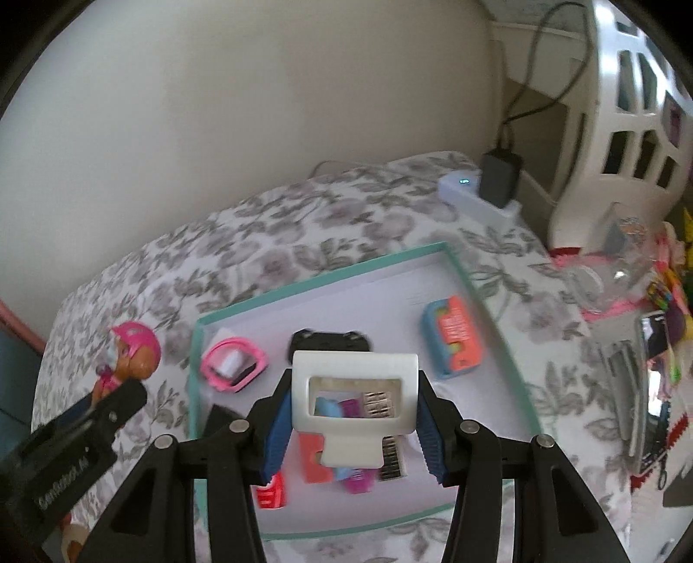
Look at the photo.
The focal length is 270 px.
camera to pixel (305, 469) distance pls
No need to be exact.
approx. 18 cm
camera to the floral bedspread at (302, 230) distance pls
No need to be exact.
approx. 36 cm
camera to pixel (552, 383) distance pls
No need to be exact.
approx. 19 cm
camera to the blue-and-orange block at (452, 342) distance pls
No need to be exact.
approx. 21 cm
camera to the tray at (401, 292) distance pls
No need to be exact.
approx. 27 cm
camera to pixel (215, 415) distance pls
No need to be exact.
approx. 21 cm
